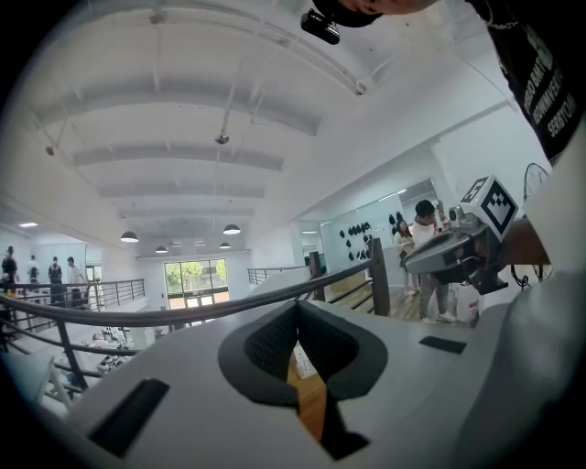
how far away is the spot at pixel column 280, row 134 from the camera in this shot
Round it.

~2.5 m.

Would you say the spot at pixel column 232, row 205 or the spot at pixel column 253, row 186 is farther from the camera?

The spot at pixel column 232, row 205.

Which sits in front relative to the camera, the spot at pixel column 387, row 175 or the spot at pixel column 188, row 226?

The spot at pixel column 387, row 175.

I'm wondering how far the spot at pixel column 387, row 175 is from the spot at pixel column 232, row 205. Round it.

~5.1 m.

Check which of the spot at pixel column 291, row 217 and the spot at pixel column 181, row 241 is farther from the camera.

The spot at pixel column 181, row 241.

